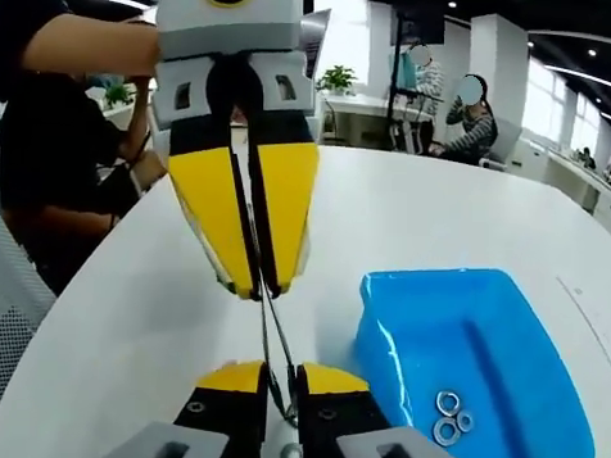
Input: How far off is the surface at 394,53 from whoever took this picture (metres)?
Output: 1.458 m.
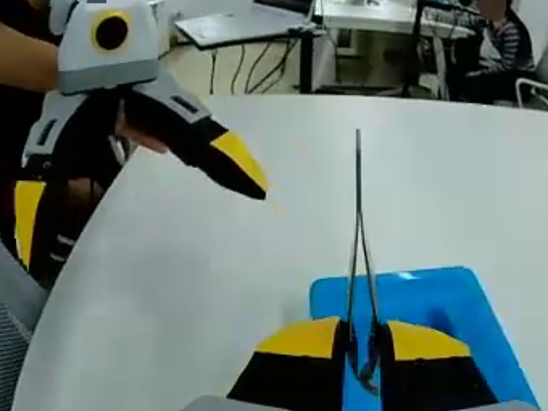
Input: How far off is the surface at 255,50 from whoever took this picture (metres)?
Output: 3.681 m.
